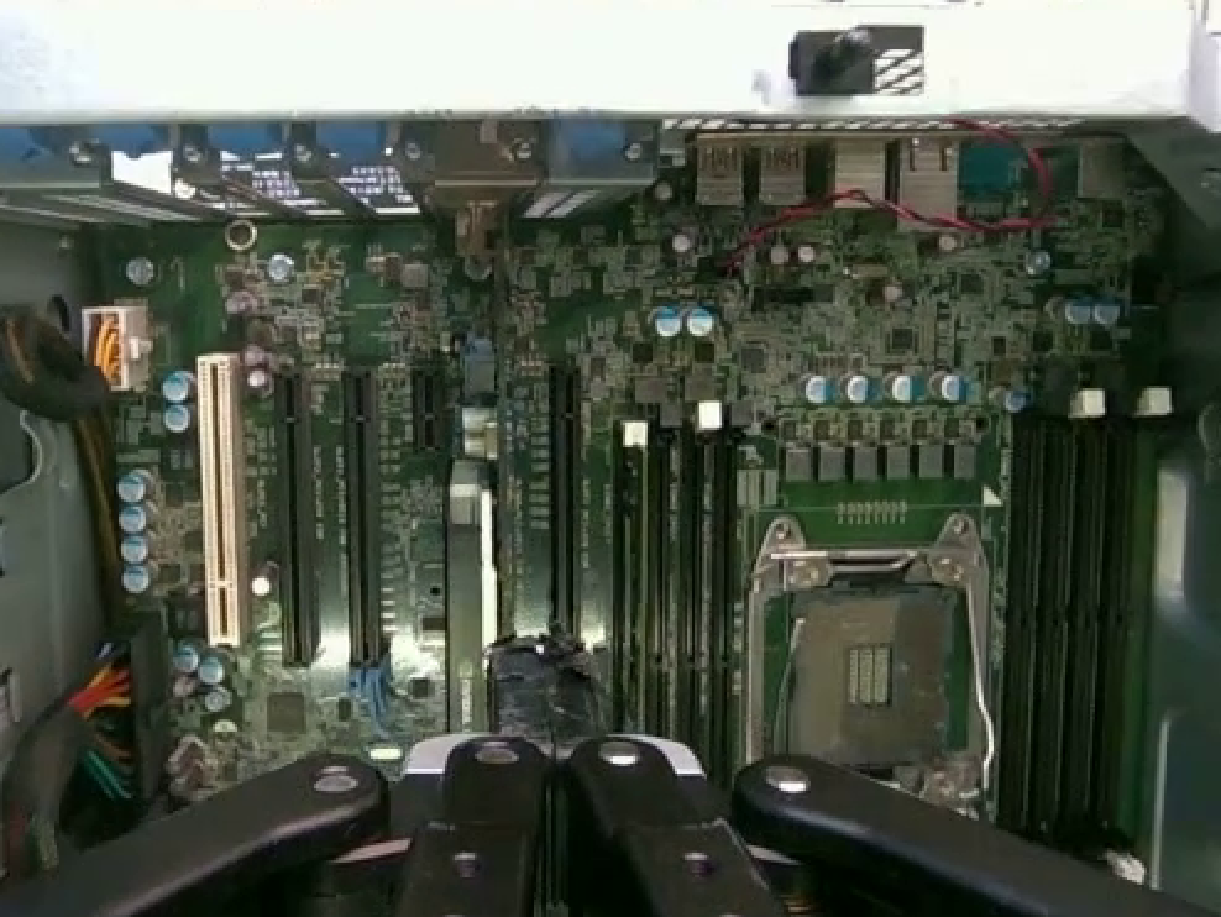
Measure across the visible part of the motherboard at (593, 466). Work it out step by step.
Real size ≈ 31.6 cm
Opposite edges: (117, 448), (1144, 487)
Size in the image = sqrt((1144 - 117)^2 + (487 - 448)^2) = 1028 px
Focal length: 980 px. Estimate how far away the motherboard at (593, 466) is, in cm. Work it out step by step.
Distance = focal length * real size / size in the image = 980 * 31.6 / 1028 = 30.1 cm
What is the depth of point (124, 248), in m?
0.287
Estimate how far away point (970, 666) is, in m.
0.304
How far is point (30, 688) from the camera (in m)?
0.253
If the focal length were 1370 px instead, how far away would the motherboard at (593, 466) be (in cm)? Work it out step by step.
Distance = focal length * real size / size in the image = 1370 * 31.6 / 1028 = 42.1 cm
